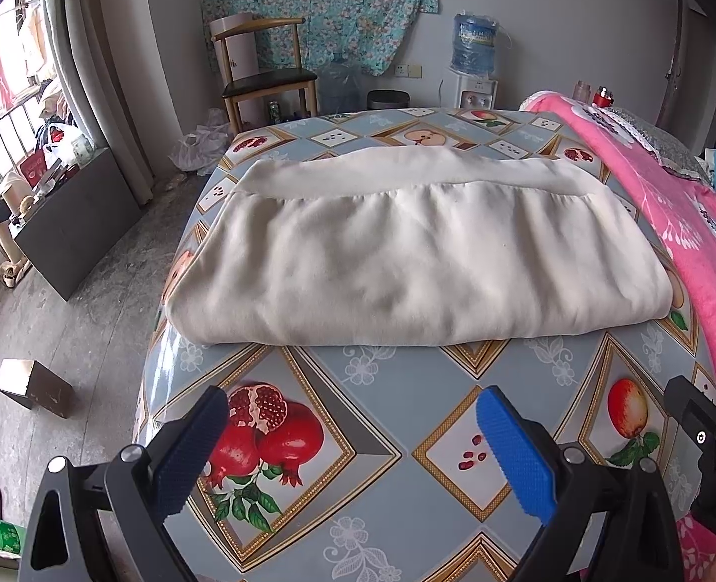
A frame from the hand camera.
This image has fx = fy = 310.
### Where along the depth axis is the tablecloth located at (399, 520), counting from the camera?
Approximately 14.5 centimeters.

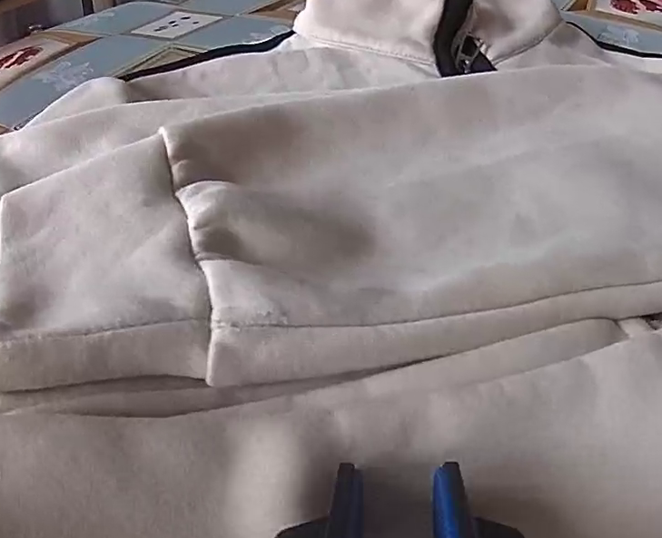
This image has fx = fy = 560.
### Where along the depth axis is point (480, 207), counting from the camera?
Approximately 20.7 centimeters.

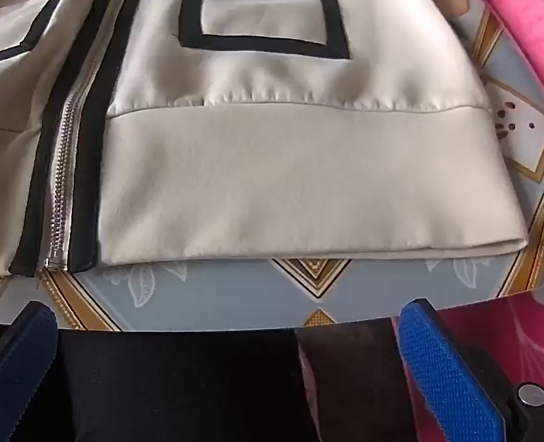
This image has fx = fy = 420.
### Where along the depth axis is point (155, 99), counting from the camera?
Approximately 21.4 centimeters.

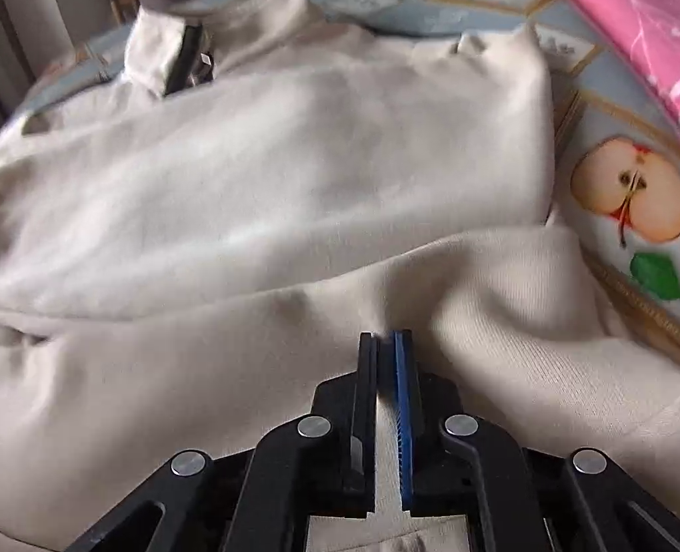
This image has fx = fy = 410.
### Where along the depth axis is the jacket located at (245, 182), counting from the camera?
Approximately 18.2 centimeters.

